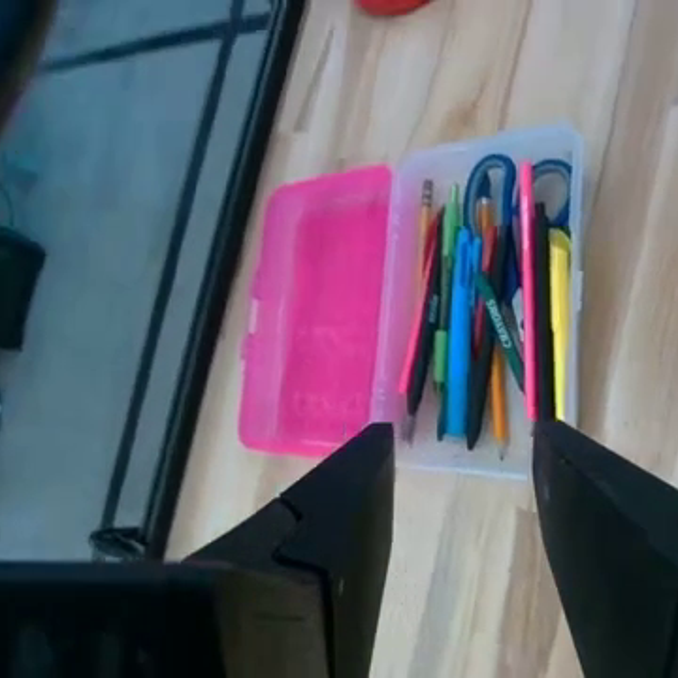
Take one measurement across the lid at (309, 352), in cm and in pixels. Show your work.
Actual size ≈ 21.9 cm
Edges: (301, 455), (325, 175)
Apparent size = √((325 - 301)² + (455 - 175)²) = 281 px
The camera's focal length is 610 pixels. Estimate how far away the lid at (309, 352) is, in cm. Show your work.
Depth = focal length · actual size / apparent size = 610 · 21.9 / 281 = 47.5 cm
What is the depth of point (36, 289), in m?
2.622
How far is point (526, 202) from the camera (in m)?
0.381
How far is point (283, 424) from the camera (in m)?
0.489
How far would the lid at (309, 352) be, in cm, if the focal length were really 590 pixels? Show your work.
Depth = focal length · actual size / apparent size = 590 · 21.9 / 281 = 46.0 cm
